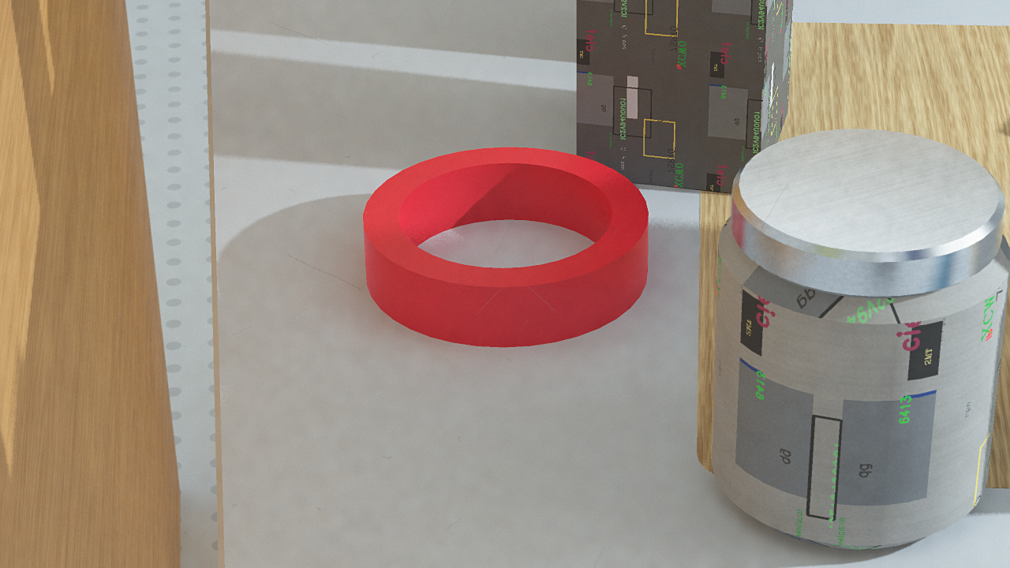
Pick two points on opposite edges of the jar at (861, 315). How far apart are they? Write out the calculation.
Real span: about 12.6 cm
Edge pixels: (854, 549), (868, 130)
Apparent span = sqrt((868 - 854)^2 + (549 - 130)^2) = 419 px
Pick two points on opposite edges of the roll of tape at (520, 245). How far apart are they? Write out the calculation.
Real span: about 9.9 cm
Edge pixels: (364, 253), (648, 240)
Apparent span = sqrt((648 - 364)^2 + (253 - 240)^2) = 284 px
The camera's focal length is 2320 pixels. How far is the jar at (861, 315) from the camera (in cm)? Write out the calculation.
Depth = focal length * real span / apparent span = 2320 * 12.6 / 419 = 69.8 cm
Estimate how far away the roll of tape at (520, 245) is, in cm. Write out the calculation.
Depth = focal length * real span / apparent span = 2320 * 9.9 / 284 = 80.9 cm
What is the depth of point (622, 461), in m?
0.732
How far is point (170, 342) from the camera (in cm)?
204.7
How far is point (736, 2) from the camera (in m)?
0.838
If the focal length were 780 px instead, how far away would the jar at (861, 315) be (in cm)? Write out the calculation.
Depth = focal length * real span / apparent span = 780 * 12.6 / 419 = 23.5 cm
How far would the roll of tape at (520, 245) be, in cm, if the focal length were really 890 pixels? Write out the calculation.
Depth = focal length * real span / apparent span = 890 * 9.9 / 284 = 31.0 cm
